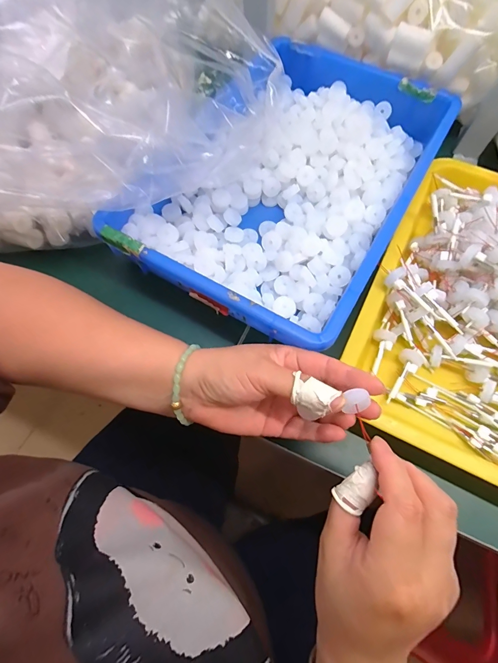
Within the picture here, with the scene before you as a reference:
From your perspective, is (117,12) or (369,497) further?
(117,12)

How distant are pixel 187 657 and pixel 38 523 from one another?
0.13 m

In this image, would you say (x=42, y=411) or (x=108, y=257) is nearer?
(x=108, y=257)

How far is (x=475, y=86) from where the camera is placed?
0.39 m

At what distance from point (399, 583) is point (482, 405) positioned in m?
0.19

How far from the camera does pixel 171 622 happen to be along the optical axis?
223 millimetres

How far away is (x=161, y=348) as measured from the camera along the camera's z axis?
0.861 ft

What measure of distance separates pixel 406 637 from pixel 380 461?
8.6 centimetres

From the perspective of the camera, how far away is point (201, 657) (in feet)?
0.71

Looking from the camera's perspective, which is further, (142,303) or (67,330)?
(142,303)

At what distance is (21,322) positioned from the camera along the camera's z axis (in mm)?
251

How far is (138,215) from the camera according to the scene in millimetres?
338

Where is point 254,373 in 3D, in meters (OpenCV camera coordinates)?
(0.004, 0.029, 0.232)

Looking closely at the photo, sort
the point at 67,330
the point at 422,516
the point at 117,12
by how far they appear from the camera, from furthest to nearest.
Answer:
the point at 117,12, the point at 67,330, the point at 422,516

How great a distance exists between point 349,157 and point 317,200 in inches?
2.28

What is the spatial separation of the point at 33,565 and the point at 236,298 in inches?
8.79

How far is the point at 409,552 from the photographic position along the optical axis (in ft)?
0.58

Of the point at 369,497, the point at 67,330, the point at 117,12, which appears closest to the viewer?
the point at 369,497

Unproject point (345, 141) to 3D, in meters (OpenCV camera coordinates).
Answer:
(0.107, -0.211, 0.371)

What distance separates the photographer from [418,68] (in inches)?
15.50

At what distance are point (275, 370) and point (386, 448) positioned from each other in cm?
8.6

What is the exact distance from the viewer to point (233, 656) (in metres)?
0.23

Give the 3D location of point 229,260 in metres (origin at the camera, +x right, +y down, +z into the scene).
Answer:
(-0.020, -0.071, 0.336)
